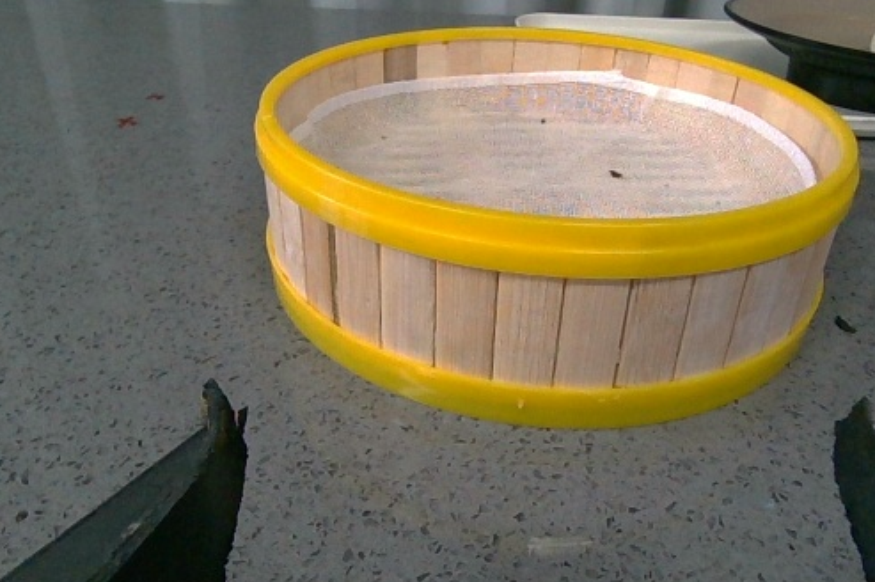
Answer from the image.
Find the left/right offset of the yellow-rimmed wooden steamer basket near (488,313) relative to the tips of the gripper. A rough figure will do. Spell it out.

Left: three millimetres

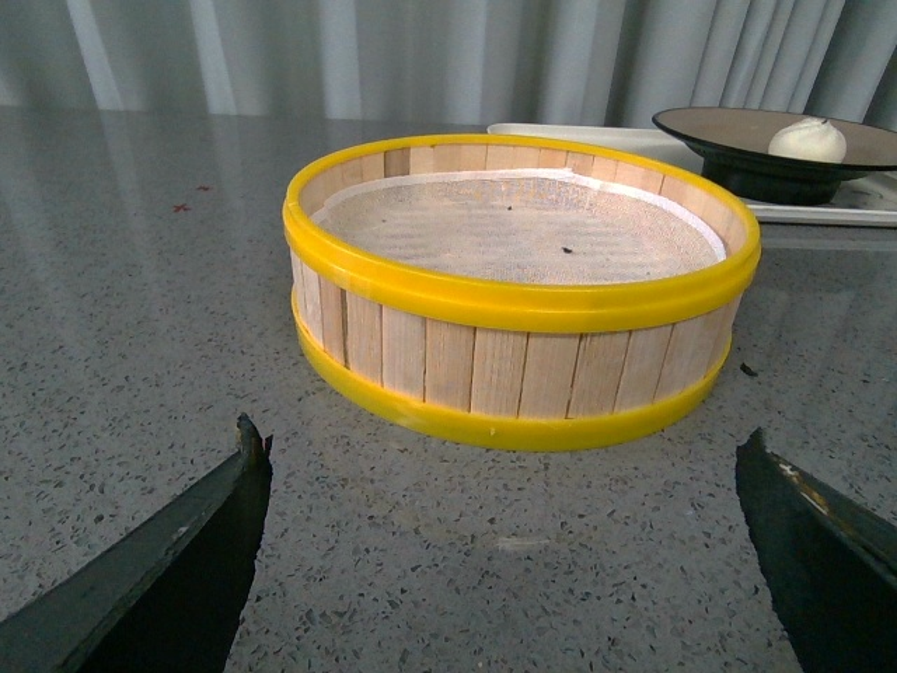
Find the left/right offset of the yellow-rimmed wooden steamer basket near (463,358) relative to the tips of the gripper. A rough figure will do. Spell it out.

Left: three millimetres

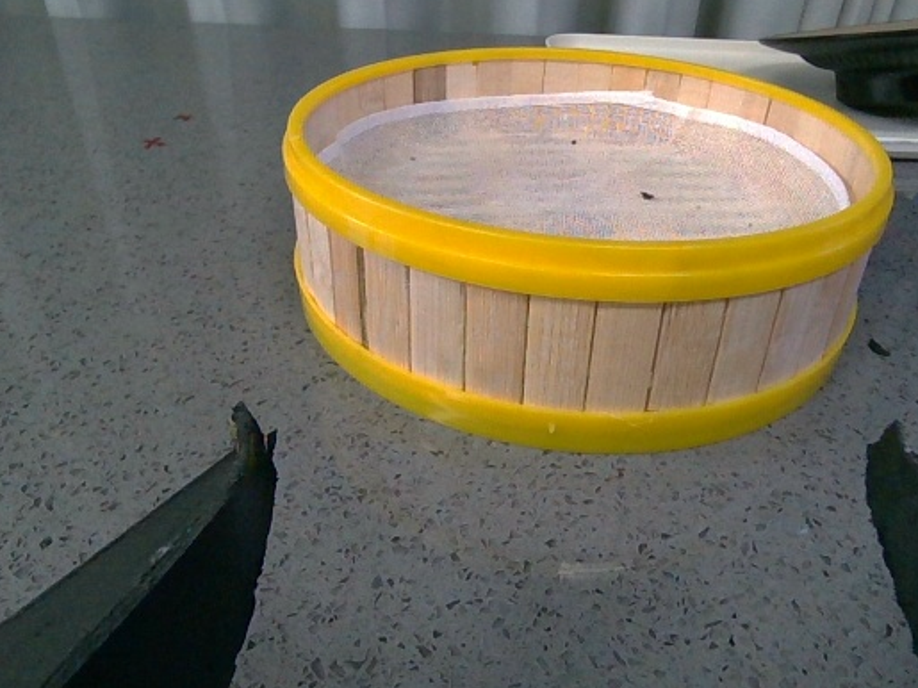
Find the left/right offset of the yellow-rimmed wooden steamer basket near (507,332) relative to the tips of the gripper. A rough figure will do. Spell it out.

Left: seven millimetres

